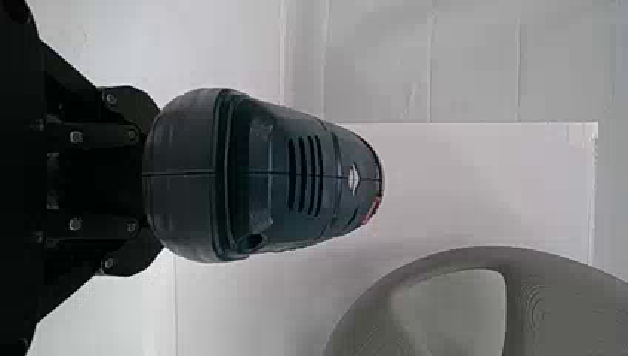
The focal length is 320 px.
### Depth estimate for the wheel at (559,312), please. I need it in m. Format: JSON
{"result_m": 0.205}

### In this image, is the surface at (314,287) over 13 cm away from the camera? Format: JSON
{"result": true}

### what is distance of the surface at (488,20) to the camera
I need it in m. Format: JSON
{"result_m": 0.842}

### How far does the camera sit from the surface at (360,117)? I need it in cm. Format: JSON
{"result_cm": 88.2}

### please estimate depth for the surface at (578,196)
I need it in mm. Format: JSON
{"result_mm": 289}

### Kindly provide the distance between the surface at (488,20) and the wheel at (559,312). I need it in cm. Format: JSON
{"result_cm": 87.2}

